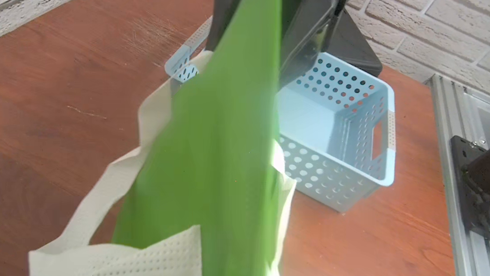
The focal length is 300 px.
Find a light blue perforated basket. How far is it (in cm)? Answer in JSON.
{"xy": [337, 104], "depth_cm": 52.2}
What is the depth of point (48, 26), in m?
0.489
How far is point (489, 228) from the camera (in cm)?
43.7
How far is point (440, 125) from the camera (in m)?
0.587
